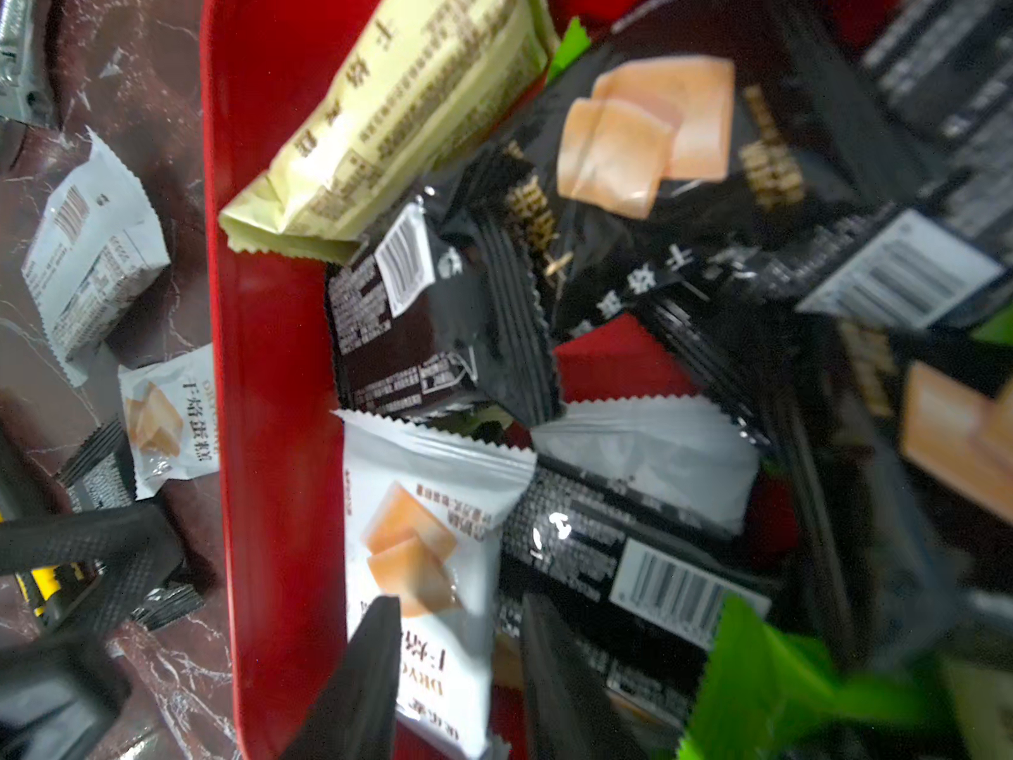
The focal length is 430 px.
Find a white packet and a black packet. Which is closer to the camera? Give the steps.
White packet: at (90, 249), depth ≈ 16.9 cm
Black packet: at (99, 476), depth ≈ 19.0 cm
Compare the depths: 16.9 < 19.0
Answer: white packet
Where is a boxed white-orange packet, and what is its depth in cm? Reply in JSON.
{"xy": [420, 513], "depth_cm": 10.0}
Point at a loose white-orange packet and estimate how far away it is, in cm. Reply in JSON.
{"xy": [169, 422], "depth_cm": 16.6}
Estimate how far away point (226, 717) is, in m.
0.202
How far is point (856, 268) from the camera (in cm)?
7.3
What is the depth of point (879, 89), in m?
0.065
